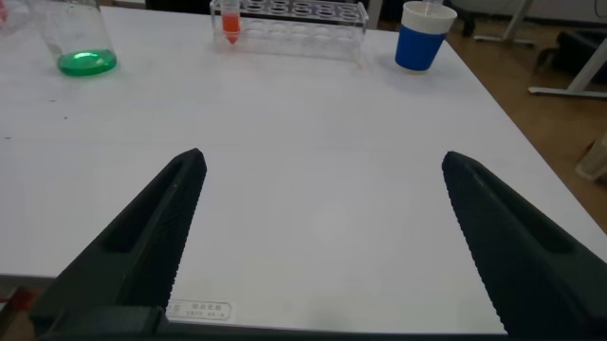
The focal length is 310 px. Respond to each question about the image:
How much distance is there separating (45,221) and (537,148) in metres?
1.99

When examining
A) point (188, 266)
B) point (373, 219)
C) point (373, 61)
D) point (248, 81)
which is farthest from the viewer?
point (373, 61)

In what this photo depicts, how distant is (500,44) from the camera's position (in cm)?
266.0

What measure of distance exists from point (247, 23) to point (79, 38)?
0.853ft

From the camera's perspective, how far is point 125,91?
39.8cm

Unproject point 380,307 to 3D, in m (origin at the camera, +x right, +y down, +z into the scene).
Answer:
(0.058, 0.097, 0.223)

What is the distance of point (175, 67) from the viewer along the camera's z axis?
0.46 m

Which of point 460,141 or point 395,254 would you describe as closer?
point 395,254

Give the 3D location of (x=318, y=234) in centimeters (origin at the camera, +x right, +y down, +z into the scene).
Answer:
(1.5, 5.2, 26.4)

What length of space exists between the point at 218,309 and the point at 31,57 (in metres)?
0.48

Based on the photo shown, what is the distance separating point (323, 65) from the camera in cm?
49.5

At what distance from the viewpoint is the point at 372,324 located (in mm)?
214

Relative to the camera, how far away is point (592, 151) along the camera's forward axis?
1405mm

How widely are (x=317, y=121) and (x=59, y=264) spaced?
286 millimetres

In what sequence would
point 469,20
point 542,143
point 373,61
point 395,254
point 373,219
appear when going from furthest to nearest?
point 469,20 → point 542,143 → point 373,61 → point 373,219 → point 395,254

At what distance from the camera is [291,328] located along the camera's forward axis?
207 millimetres

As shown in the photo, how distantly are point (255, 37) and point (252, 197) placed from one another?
0.33 m

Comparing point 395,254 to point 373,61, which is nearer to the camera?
point 395,254

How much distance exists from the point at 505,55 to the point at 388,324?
2.96m

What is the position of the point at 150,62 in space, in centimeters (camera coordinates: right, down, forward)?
(-22.7, -16.9, 46.1)

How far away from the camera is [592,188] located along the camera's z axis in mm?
1408

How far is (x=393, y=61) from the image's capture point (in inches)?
20.83

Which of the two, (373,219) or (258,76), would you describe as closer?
(373,219)
